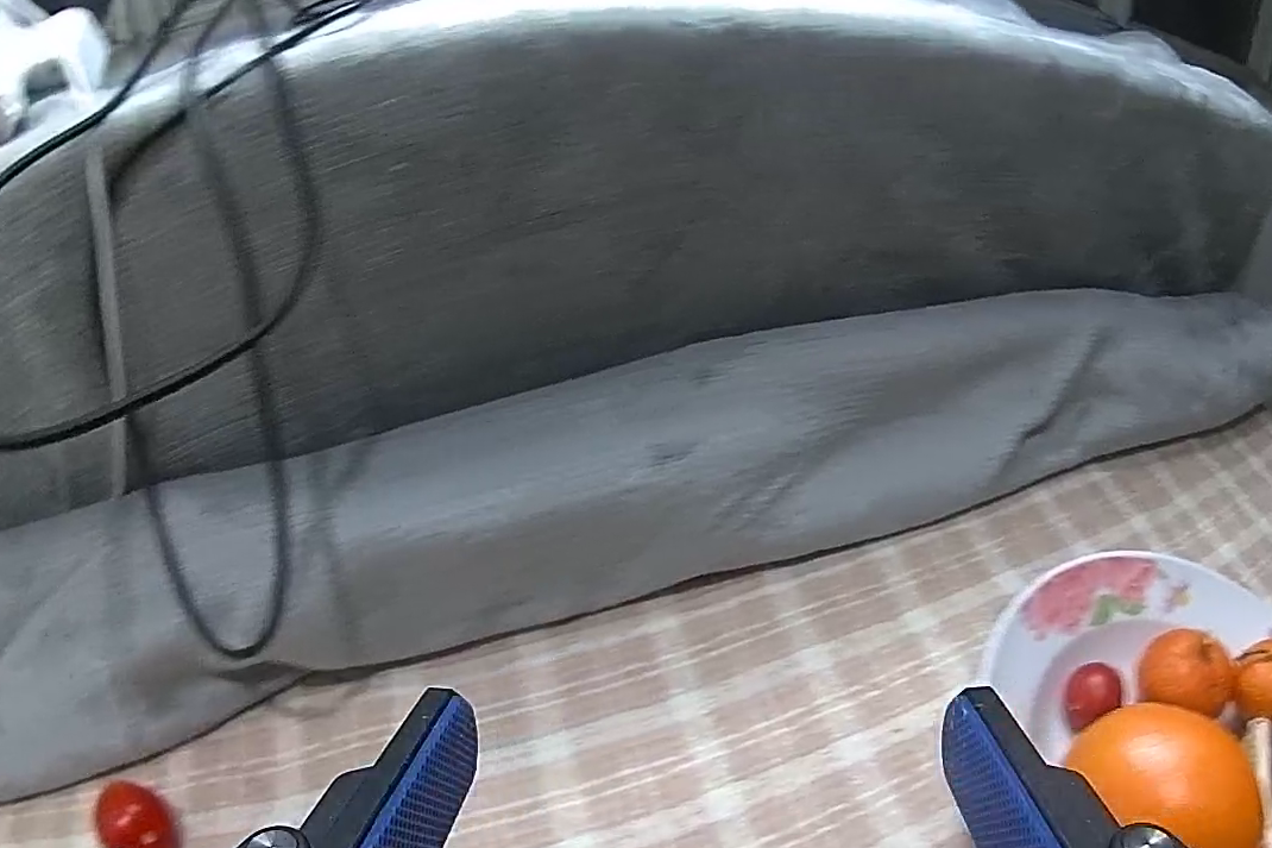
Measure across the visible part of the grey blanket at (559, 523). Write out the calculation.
Physical size ≈ 8.0 cm
Edges: (524, 392), (582, 610)
Size in the image = √((582 - 524)² + (610 - 392)²) = 226 px
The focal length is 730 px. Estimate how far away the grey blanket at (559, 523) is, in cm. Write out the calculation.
Distance = focal length · physical size / size in the image = 730 · 8.0 / 226 = 25.8 cm
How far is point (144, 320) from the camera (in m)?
0.173
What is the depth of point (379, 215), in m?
0.193
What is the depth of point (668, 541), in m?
0.259
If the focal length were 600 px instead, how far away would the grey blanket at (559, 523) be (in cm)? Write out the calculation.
Distance = focal length · physical size / size in the image = 600 · 8.0 / 226 = 21.2 cm
